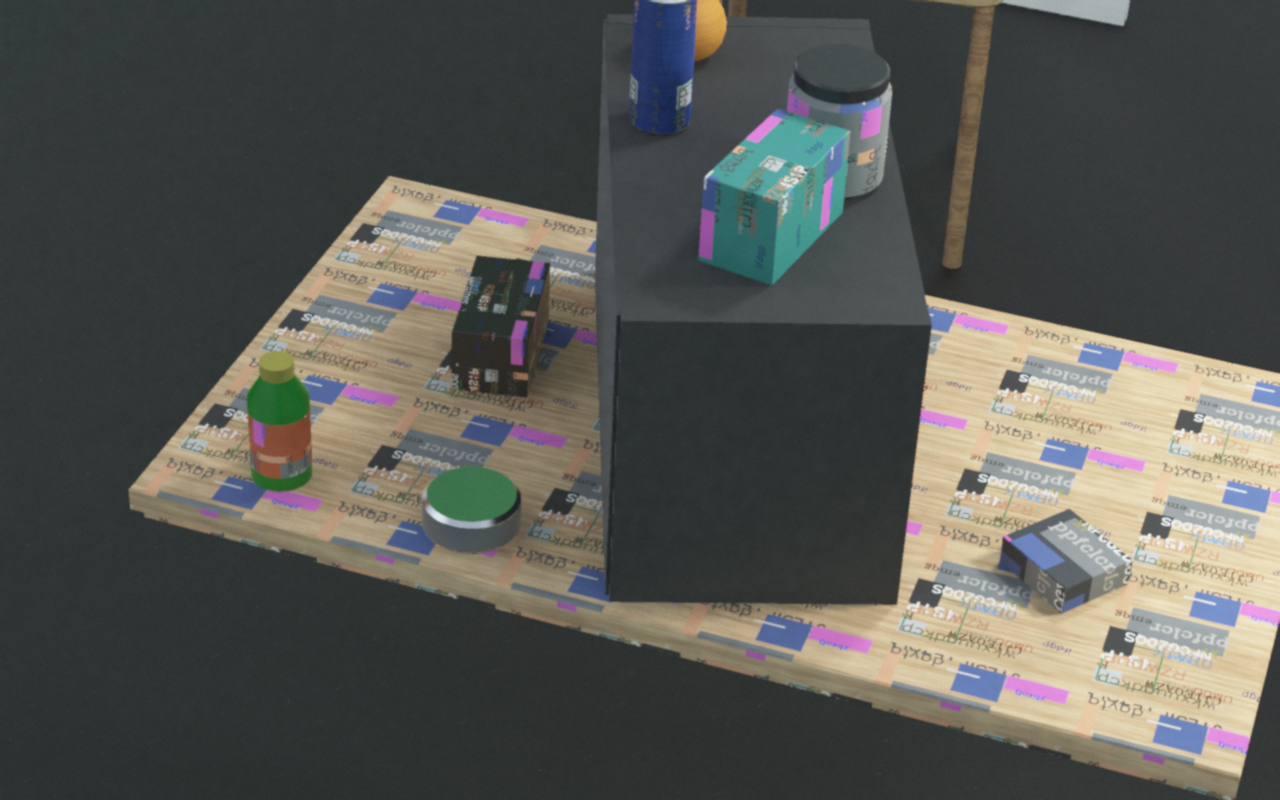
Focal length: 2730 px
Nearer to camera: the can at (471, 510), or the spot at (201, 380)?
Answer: the can at (471, 510)
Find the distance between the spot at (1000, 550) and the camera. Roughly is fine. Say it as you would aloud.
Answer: eight feet
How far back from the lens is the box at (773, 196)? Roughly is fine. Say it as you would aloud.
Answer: seven feet
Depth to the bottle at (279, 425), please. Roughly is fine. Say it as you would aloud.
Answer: eight feet
